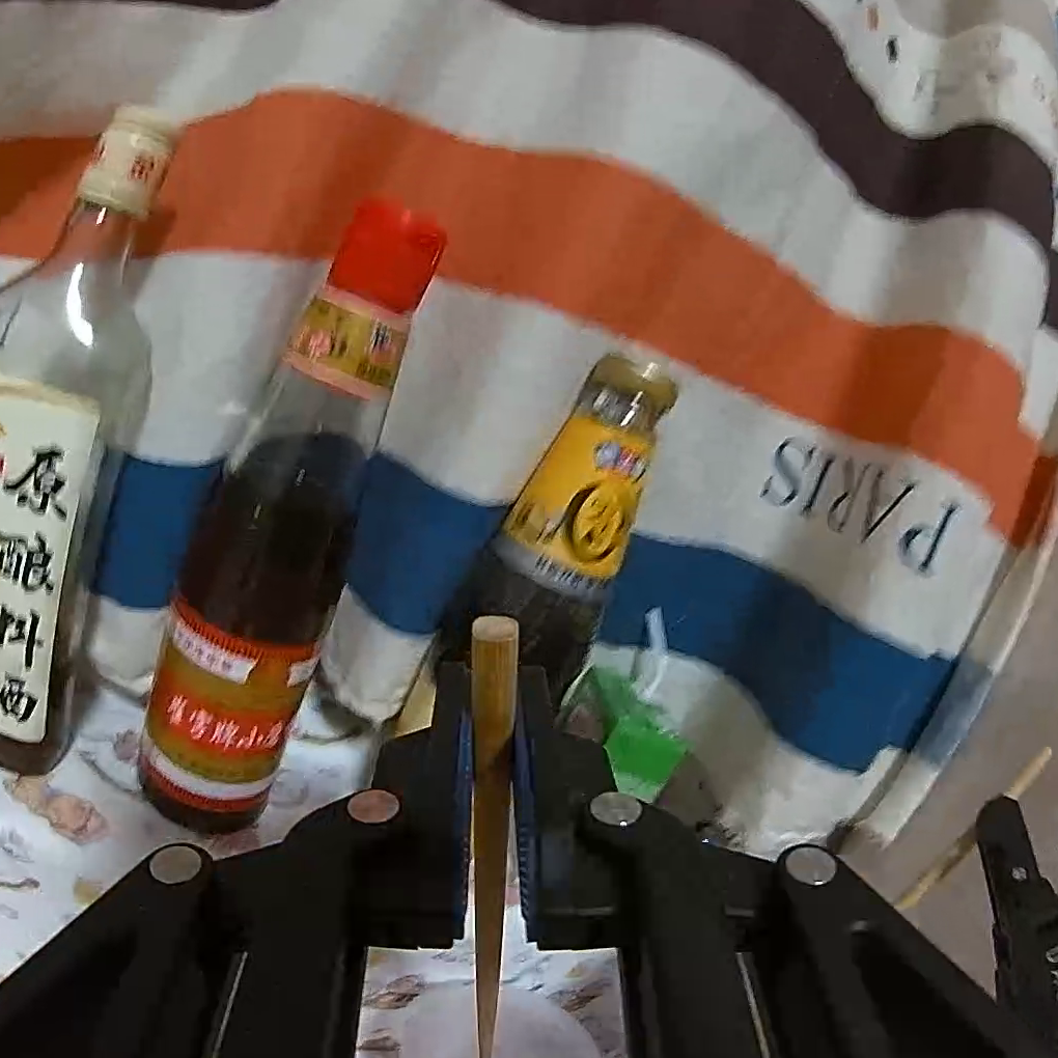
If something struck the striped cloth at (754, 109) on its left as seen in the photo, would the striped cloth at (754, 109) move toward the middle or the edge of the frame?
the edge
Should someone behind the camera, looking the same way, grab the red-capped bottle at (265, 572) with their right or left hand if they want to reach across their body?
right
